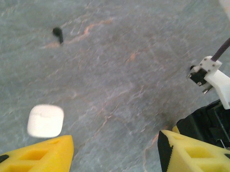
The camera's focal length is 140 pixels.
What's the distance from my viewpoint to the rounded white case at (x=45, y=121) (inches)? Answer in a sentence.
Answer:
Relative to the camera, the rounded white case at (x=45, y=121) sits at a depth of 7.6 inches.
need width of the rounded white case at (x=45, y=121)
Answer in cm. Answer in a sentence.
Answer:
Measured across, the rounded white case at (x=45, y=121) comes to 4.5 centimetres.
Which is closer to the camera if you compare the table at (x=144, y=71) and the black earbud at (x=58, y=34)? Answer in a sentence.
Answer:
Between the table at (x=144, y=71) and the black earbud at (x=58, y=34), the one closer to the camera is the black earbud.
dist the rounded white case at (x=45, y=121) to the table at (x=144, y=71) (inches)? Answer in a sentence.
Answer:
The estimated distance from the table at (x=144, y=71) to the rounded white case at (x=45, y=121) is 8.6 inches.
